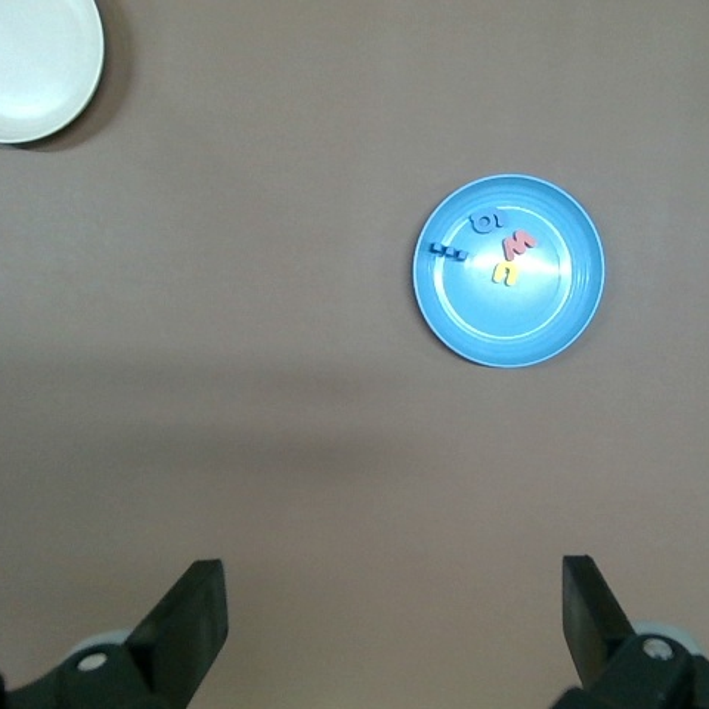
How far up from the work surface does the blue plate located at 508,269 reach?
As it sits, the blue plate located at 508,269 is 1.8 cm tall.
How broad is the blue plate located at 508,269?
The width of the blue plate located at 508,269 is 19.5 cm.
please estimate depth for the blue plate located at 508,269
Looking through the camera, the blue plate located at 508,269 is about 60.4 cm away.
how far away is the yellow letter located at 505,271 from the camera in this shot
The z-distance from the camera to the yellow letter located at 505,271 is 60.4 cm.
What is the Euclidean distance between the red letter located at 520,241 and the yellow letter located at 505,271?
Straight-line distance, the red letter located at 520,241 to the yellow letter located at 505,271: 3.4 cm.
